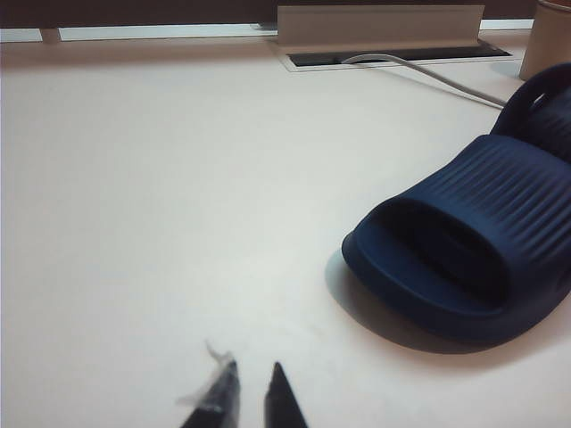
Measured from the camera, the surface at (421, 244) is 26.0 centimeters away.
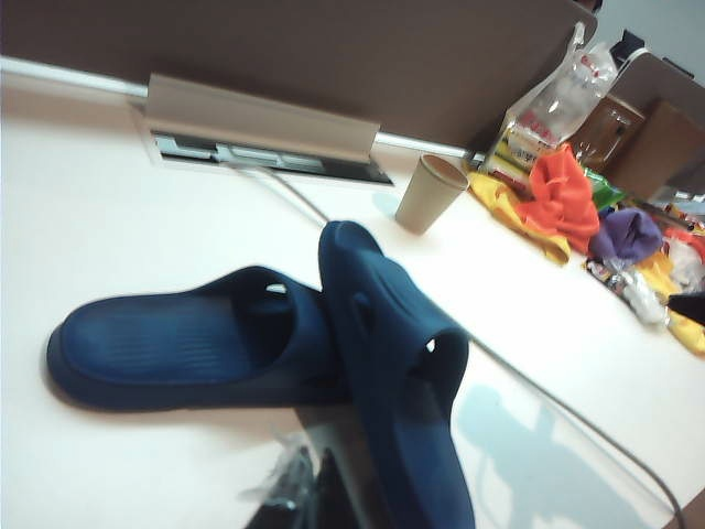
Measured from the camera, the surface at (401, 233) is 70.7 centimeters away.
